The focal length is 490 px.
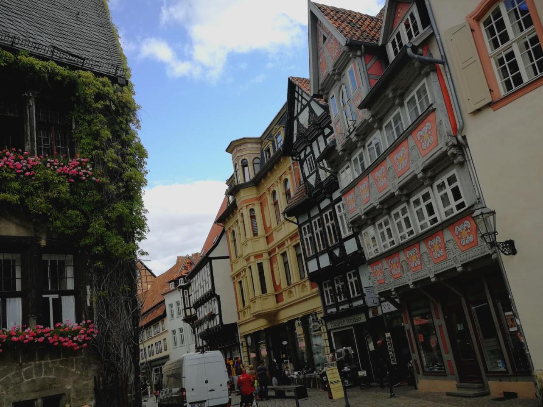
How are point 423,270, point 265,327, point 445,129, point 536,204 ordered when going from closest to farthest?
point 536,204 < point 445,129 < point 423,270 < point 265,327

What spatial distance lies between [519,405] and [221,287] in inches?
1081

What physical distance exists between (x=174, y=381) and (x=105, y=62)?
37.9 feet

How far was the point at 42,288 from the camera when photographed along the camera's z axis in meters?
11.7

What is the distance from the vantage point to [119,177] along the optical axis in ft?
45.2

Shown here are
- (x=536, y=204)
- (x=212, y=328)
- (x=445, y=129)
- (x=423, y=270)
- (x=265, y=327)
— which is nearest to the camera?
(x=536, y=204)

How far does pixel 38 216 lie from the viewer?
12.0 metres

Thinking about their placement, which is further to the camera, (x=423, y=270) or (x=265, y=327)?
(x=265, y=327)

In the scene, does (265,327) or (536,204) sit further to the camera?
(265,327)

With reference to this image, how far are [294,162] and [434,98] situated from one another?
1413 cm

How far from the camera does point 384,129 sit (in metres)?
15.8

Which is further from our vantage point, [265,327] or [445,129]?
[265,327]

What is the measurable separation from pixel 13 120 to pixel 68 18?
17.4 ft

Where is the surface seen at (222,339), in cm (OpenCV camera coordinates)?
(-383, 1063, 3850)

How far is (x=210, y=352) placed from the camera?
57.5 feet

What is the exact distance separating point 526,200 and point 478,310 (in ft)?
14.8

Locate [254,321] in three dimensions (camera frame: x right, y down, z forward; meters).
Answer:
(-1.09, 7.71, 32.12)

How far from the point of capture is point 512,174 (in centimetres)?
1052

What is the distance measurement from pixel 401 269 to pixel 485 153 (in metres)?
5.79

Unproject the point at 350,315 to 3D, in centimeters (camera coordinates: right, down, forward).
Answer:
(351, 496, 2186)

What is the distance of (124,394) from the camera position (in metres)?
12.0

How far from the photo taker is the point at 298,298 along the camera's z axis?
1038 inches

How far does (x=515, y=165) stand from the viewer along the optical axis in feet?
34.3
